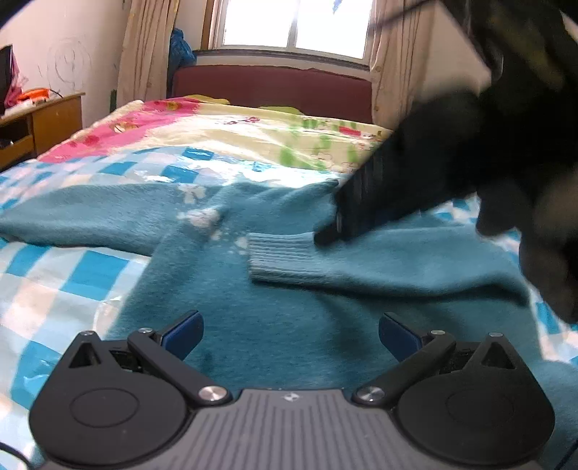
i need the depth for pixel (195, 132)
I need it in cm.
56.3 cm or so.
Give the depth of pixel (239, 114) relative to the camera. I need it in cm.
It's about 95.6 cm away.
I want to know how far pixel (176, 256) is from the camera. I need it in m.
I'd estimate 0.206 m.
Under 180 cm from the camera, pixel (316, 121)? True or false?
True.
